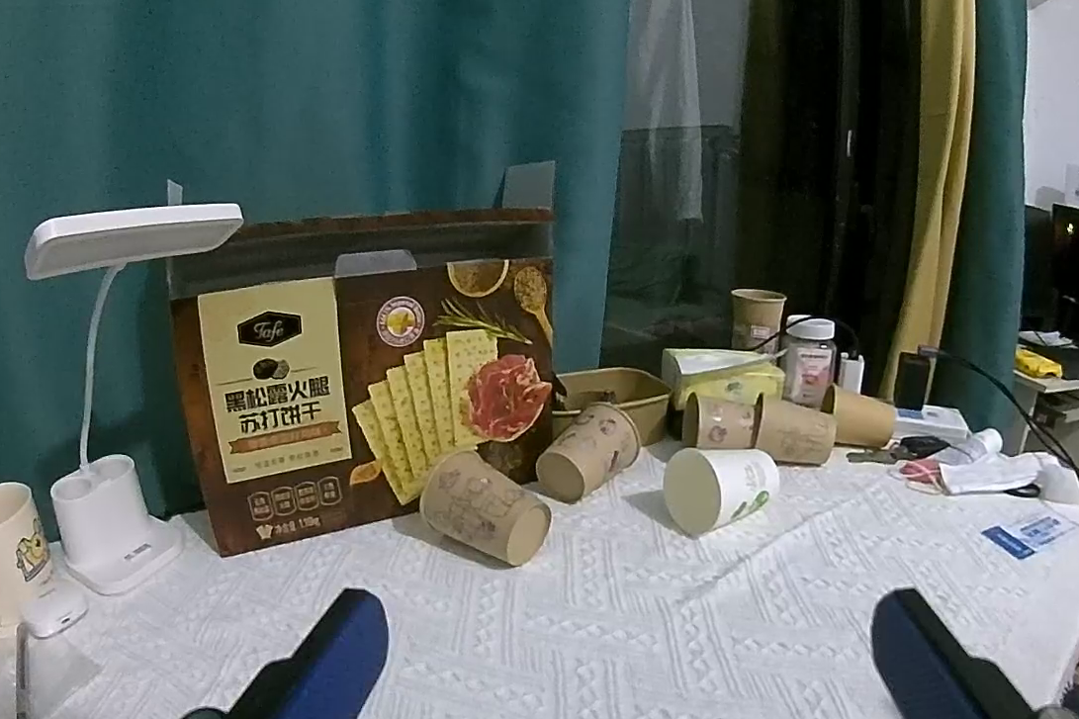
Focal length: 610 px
Pick the larger one by real-world size: the cracker box at (350, 351) or the brown paper cup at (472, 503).
1. the cracker box
2. the brown paper cup
1.
Tell me which way the cracker box at (350, 351) should move sideways to be centred in the frame.
1. right
2. left
1.
In the image, does the brown paper cup appear up or down from the cracker box at (350, 351)?
1. up
2. down
2.
